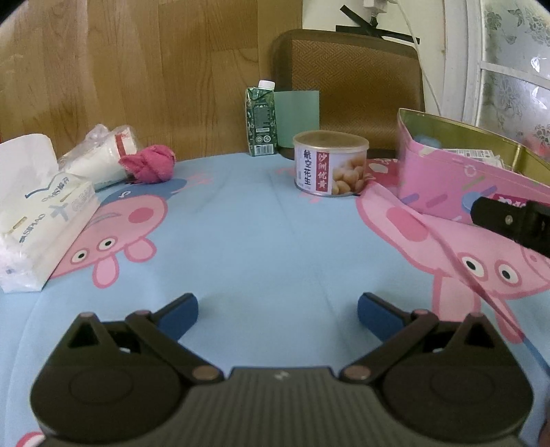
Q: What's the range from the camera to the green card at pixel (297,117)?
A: 393 millimetres
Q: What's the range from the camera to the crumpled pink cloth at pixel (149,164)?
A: 297 millimetres
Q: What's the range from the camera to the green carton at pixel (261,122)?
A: 385 millimetres
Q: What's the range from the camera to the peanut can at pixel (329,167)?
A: 240 millimetres
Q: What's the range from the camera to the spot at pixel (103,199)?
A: 279 millimetres
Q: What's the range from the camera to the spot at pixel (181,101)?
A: 392 millimetres
